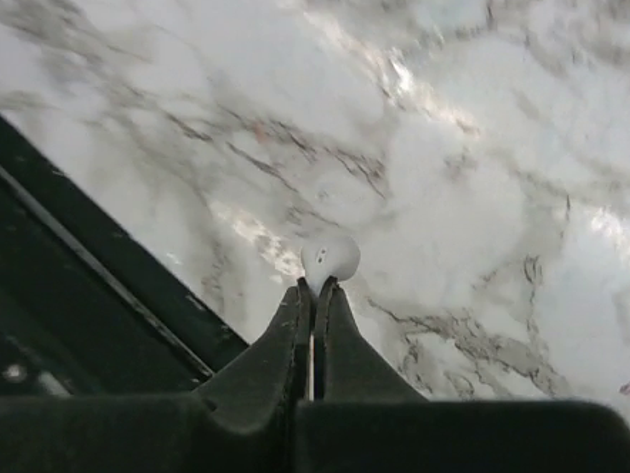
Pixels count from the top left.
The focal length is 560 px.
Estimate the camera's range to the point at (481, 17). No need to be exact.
It's about 27 cm away.

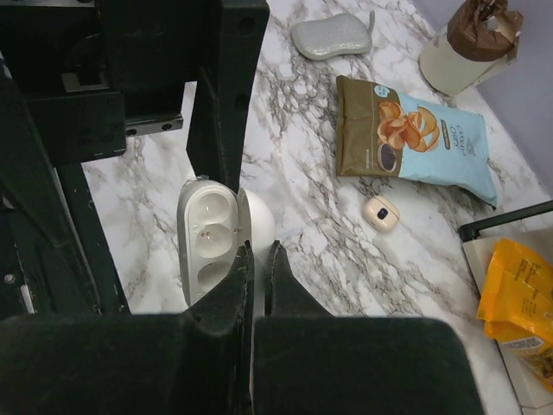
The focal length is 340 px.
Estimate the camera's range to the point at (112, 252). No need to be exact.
It's about 43 cm away.

